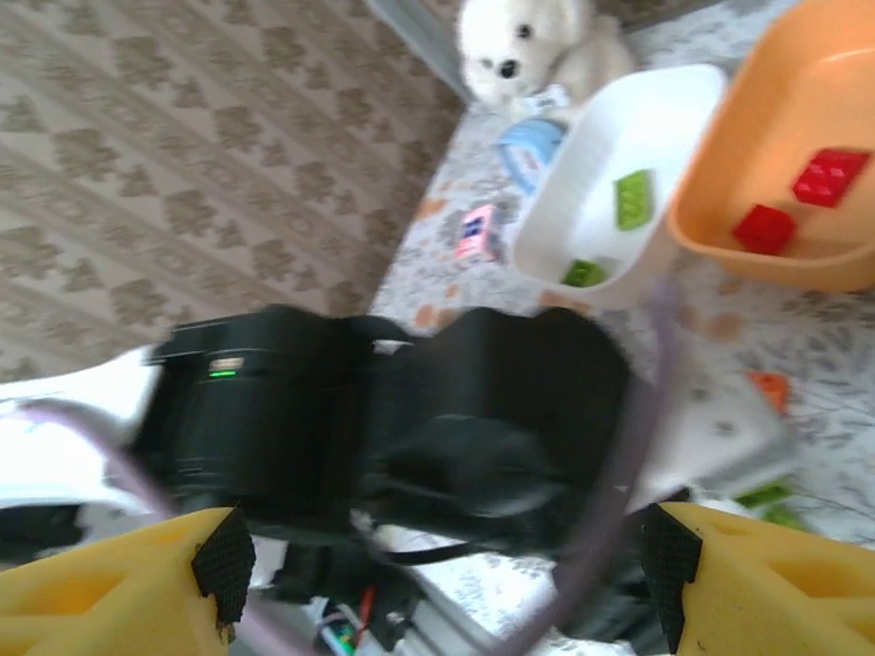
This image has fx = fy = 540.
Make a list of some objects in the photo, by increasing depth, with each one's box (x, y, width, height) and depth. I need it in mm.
1. green toy block: [736, 480, 57, 28], 351 mm
2. red toy block: [793, 149, 78, 59], 401 mm
3. red toy block: [733, 205, 64, 51], 413 mm
4. orange plastic bin: [669, 0, 206, 291], 458 mm
5. white stuffed animal: [457, 0, 179, 126], 523 mm
6. green toy block: [614, 169, 40, 62], 533 mm
7. green toy block: [562, 260, 45, 27], 534 mm
8. white plastic bin: [510, 64, 217, 245], 563 mm
9. blue tape roll: [498, 119, 67, 76], 588 mm
10. pink eraser: [455, 204, 43, 56], 688 mm

